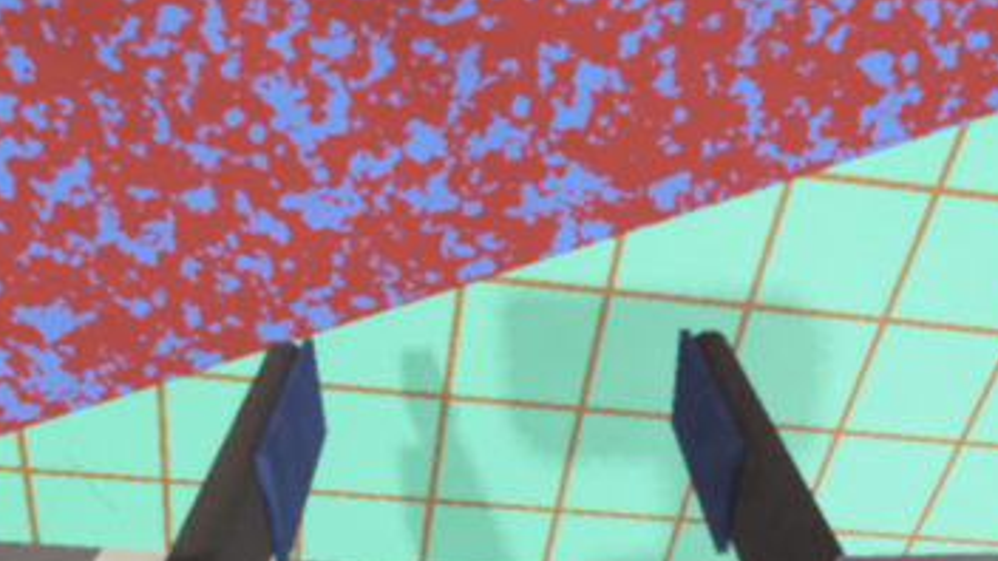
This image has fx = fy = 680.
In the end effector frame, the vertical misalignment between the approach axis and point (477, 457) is 6.5 centimetres down.
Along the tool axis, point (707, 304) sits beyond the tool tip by 5.3 centimetres.
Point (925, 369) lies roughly 12.9 centimetres from the fingertips.
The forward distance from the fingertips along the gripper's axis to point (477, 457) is 5.1 centimetres.
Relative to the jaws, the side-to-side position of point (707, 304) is 5.1 centimetres right.
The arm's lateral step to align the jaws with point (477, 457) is 0.4 centimetres left.
